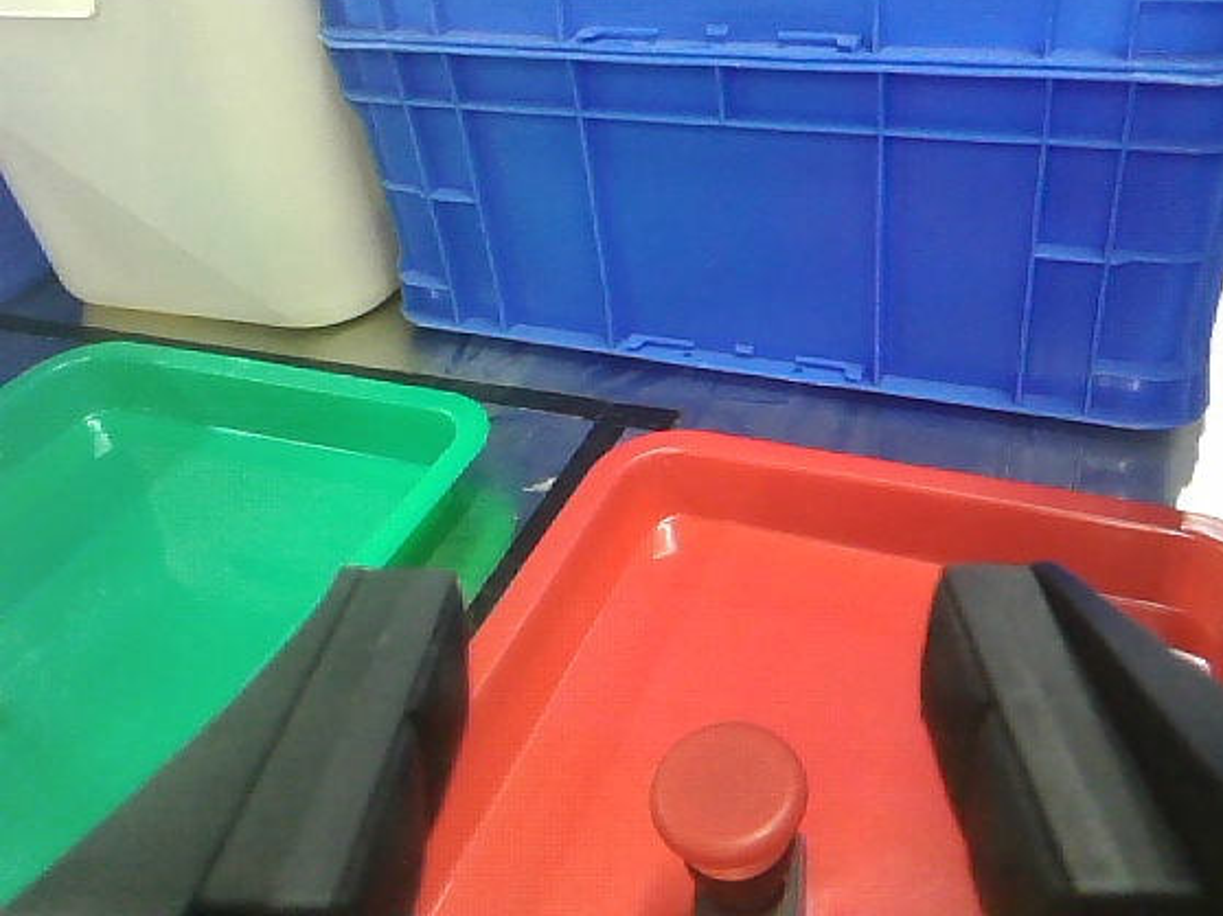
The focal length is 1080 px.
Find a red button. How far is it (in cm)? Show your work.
Position in the image: (728, 785)
Edge pixels: (676, 743), (785, 851)
Size in pixels = √((785 - 676)² + (851 - 743)²) = 153 px
Real size ≈ 3.7 cm
Depth = focal length × real size / size in pixels = 1080 × 3.7 / 153 = 26.1 cm
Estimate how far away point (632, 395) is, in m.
0.54
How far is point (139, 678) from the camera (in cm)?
41.2
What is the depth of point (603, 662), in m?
0.40
